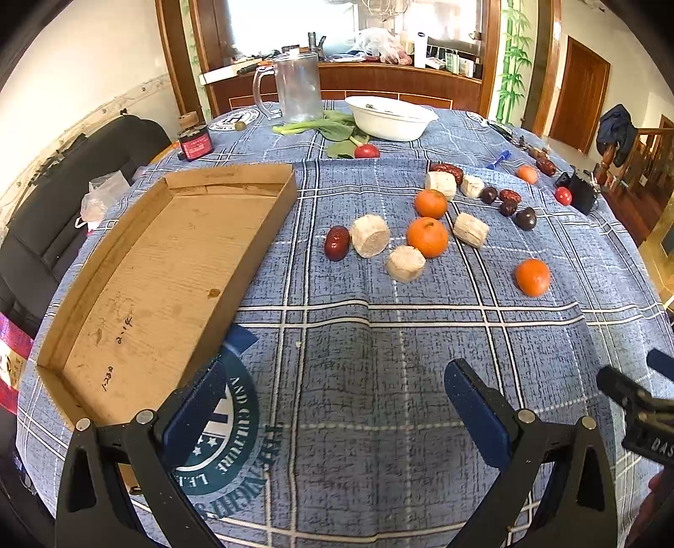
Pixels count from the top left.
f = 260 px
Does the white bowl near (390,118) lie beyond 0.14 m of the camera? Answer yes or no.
Yes.
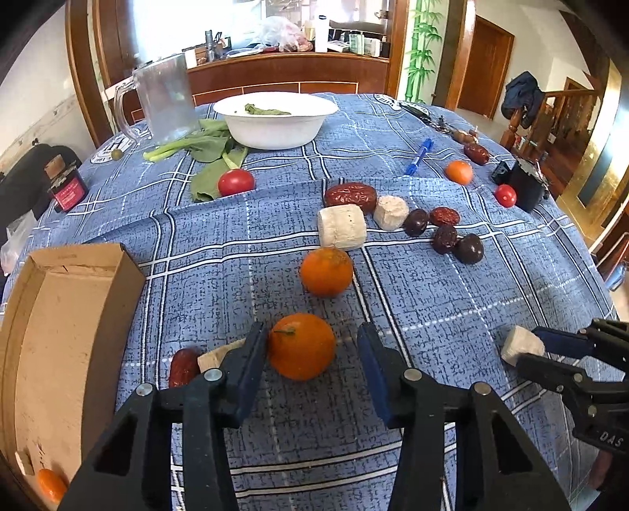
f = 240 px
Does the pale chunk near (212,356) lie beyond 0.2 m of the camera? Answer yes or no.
No.
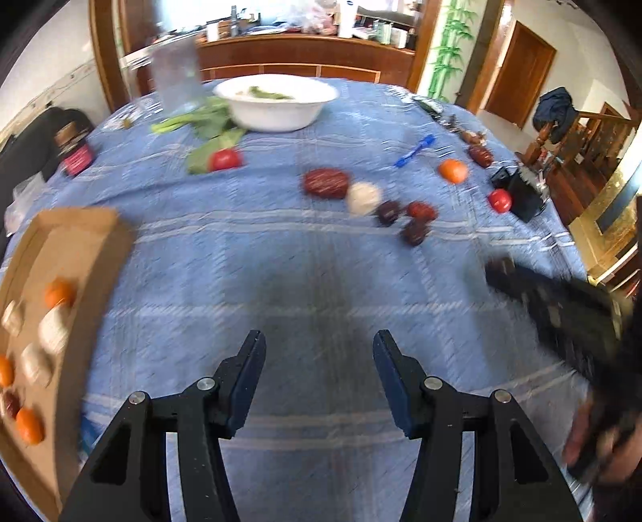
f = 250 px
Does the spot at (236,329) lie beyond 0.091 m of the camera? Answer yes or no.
Yes.
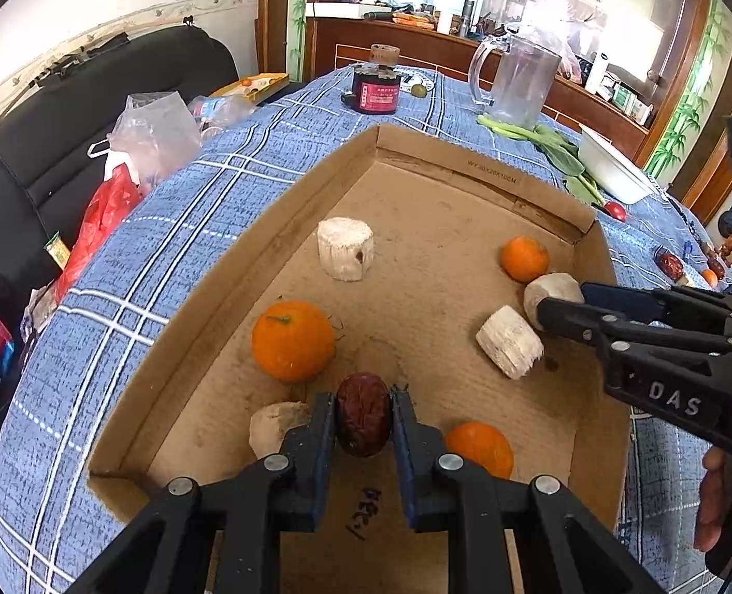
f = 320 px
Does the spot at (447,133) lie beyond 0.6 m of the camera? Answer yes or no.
No.
